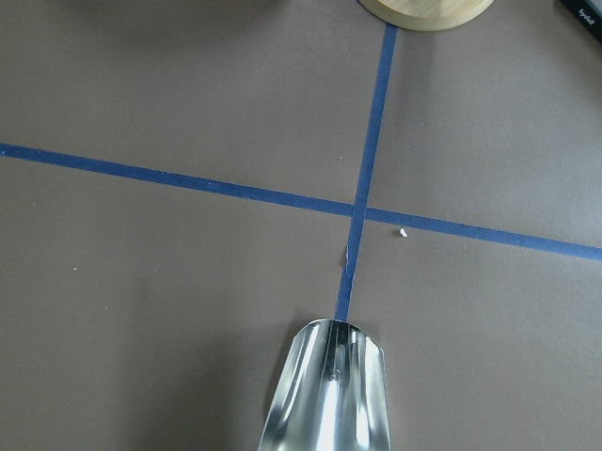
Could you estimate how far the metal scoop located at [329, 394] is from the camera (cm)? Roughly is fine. 33 centimeters
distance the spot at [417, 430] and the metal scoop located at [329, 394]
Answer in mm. 86 millimeters
